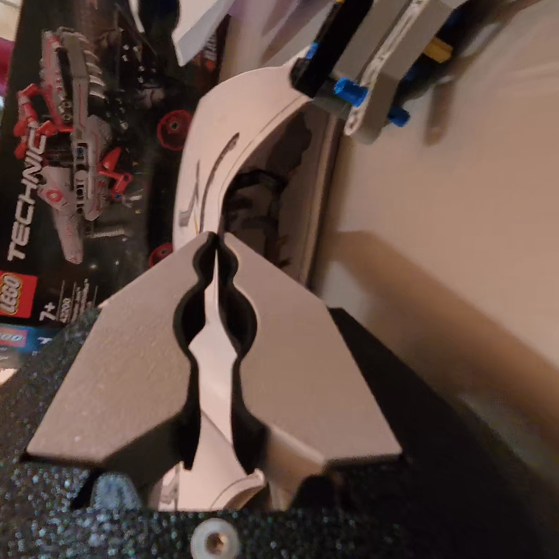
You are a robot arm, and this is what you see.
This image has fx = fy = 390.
- Does the instruction booklet at column 221, row 134 appear closer to the camera than the table at column 507, row 265 in this picture?
- No
- Distance of the Lego box at column 80, row 139 relative to the table at column 507, row 265, in metres?
- 0.258 meters
- The spot at column 437, row 218 — depth, in metres?
- 0.122 meters
- please estimate depth for the Lego box at column 80, row 139
Measure in metres.
- 0.249 meters
- the spot at column 286, row 491 further from lens than the spot at column 443, row 85
- No
- distance camera the spot at column 321, row 399
Measure in metres.
- 0.076 meters
